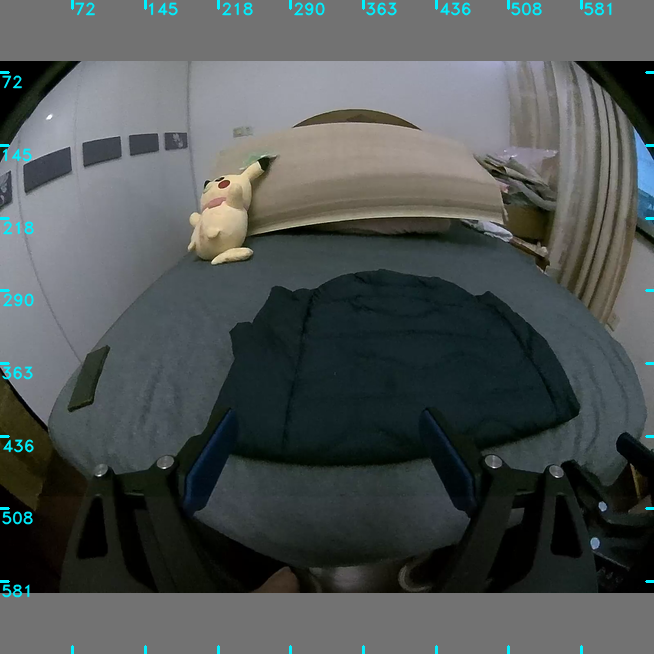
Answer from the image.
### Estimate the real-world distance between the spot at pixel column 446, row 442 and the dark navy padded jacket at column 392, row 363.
Around 0.210 m.

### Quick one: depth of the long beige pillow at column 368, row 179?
Around 0.673 m.

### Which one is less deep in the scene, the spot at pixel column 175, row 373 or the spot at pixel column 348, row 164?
The spot at pixel column 175, row 373.

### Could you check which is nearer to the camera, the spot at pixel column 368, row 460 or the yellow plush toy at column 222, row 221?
The spot at pixel column 368, row 460.

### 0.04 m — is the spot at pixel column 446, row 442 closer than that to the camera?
Nope.

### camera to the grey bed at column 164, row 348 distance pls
Around 0.361 m.

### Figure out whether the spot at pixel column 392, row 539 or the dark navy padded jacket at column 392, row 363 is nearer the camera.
The spot at pixel column 392, row 539.

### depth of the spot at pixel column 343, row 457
Around 0.223 m.

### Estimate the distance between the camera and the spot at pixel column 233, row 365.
Around 0.299 m.

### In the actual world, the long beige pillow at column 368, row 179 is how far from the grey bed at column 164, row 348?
Around 0.731 m.

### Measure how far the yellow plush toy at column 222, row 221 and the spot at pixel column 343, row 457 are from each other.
Around 0.653 m.

